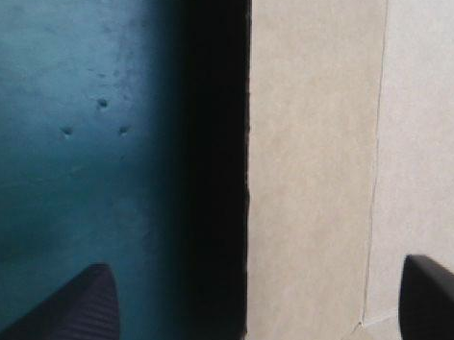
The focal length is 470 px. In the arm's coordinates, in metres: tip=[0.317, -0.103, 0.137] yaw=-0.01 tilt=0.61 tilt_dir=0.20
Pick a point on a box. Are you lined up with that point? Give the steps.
Box: at (450, 108)
Where the gripper would land, going straight down: (161, 226)
Offset right in the picture ≈ 0.158 m
Offset up in the picture ≈ 0.030 m
Picture right, in the arm's axes = (cos(yaw), sin(yaw)) = (cos(-0.01), sin(-0.01)) = (1.000, -0.010)
Picture up, in the arm's axes = (-sin(yaw), cos(yaw)) = (0.010, 1.000)
Move = offset right × picture right + offset up × picture up = 0.158 × (1.000, -0.010) + 0.030 × (0.010, 1.000) = (0.158, 0.028) m
Target = tip + move = (0.317, -0.103) + (0.158, 0.028) = (0.475, -0.075) m
Length of the move = √(0.158² + 0.028²) = 0.160 m
Lined up (within 0.02 m)? 0.160 ≥ 0.02, so no
